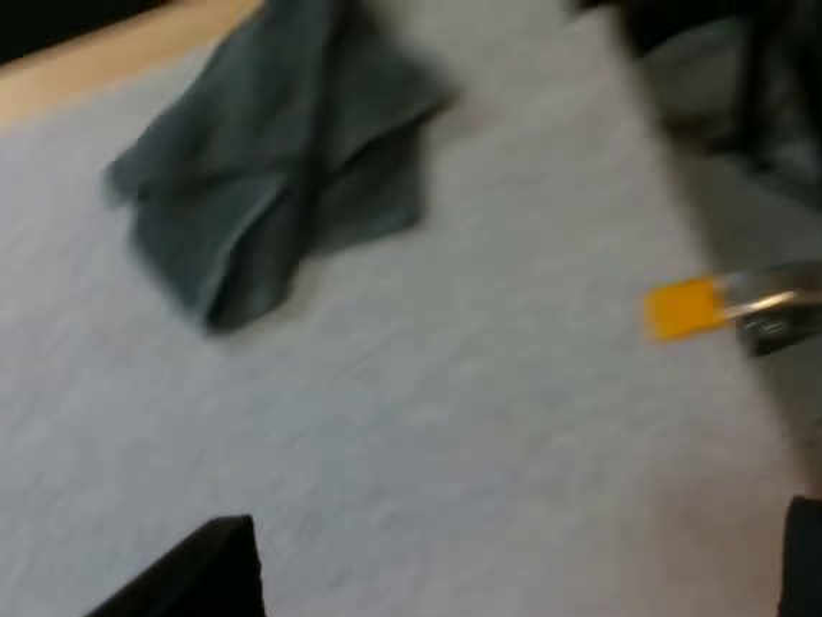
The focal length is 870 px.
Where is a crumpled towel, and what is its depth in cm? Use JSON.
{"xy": [272, 160], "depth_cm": 49.5}
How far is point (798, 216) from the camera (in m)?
1.324
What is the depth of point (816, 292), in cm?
44.6
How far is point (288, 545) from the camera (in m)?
0.427
